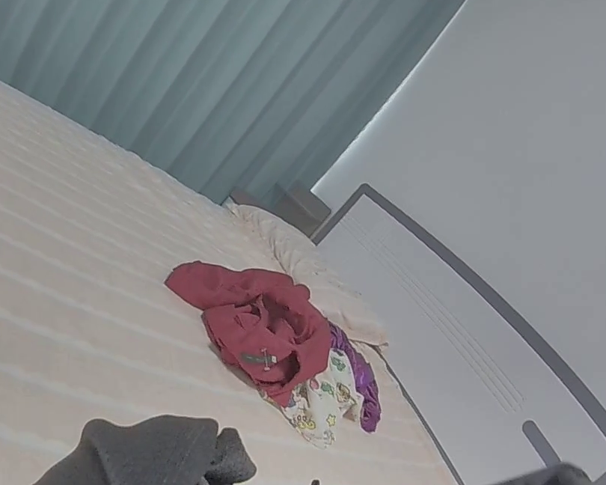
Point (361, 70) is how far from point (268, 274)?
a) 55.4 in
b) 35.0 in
a
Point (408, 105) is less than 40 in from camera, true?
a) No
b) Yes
a
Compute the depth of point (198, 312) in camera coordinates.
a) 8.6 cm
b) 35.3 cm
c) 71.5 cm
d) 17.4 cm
c
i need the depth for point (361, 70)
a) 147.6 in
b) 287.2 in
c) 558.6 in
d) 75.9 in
d
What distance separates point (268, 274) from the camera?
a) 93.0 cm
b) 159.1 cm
a
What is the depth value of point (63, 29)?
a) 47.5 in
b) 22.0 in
a
